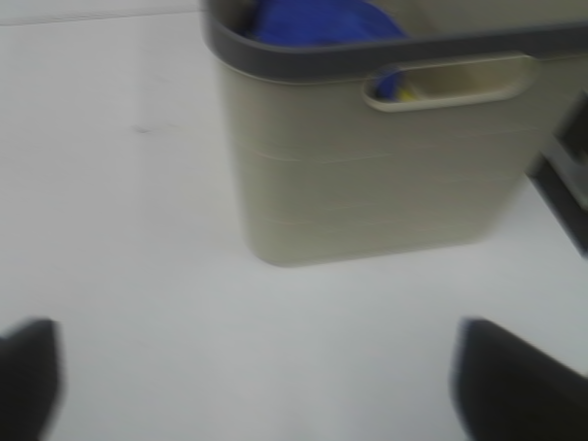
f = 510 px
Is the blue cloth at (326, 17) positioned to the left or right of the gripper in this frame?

Right

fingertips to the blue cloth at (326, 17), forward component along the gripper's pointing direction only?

Approx. 43.1 cm

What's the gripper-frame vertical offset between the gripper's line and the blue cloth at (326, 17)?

7.8 cm up

